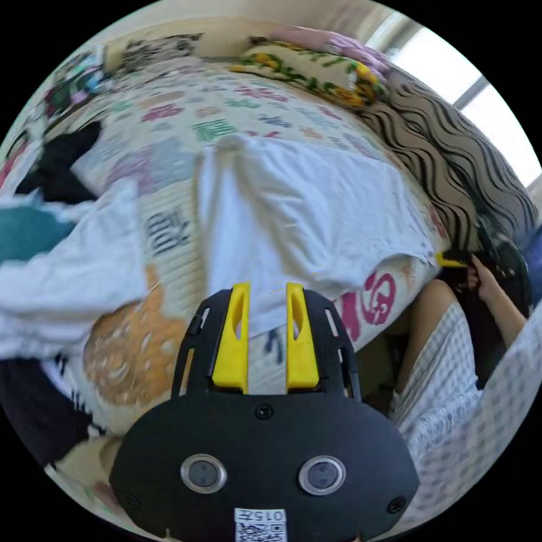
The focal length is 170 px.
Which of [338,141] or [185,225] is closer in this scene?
[185,225]

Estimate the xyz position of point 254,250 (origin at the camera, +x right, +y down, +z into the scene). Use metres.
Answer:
(-0.020, -0.025, 0.206)

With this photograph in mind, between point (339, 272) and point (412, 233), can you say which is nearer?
point (339, 272)

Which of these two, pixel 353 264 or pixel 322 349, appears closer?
pixel 322 349

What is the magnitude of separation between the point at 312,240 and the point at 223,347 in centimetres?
19.2

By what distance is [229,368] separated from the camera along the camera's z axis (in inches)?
2.44

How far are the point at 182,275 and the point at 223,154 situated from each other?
0.22 m

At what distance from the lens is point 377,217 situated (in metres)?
0.27

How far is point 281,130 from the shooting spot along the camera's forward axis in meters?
0.31

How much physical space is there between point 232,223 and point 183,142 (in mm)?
215

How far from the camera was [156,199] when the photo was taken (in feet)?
0.63

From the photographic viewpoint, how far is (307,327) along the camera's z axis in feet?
0.27

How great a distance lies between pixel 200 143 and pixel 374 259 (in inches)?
14.55

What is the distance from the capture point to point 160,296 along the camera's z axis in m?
0.16

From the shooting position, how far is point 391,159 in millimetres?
504

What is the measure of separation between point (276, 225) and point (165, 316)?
17.8cm

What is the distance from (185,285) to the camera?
0.17 m

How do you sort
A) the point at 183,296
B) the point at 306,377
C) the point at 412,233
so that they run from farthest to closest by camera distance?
the point at 412,233
the point at 183,296
the point at 306,377

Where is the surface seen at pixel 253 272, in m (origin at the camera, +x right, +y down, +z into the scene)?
(-0.020, 0.001, 0.198)

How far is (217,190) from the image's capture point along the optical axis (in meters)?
0.22

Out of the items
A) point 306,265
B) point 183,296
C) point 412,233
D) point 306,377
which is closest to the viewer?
point 306,377

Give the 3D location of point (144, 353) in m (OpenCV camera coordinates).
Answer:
(-0.144, 0.092, 0.142)

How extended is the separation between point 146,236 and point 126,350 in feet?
0.47
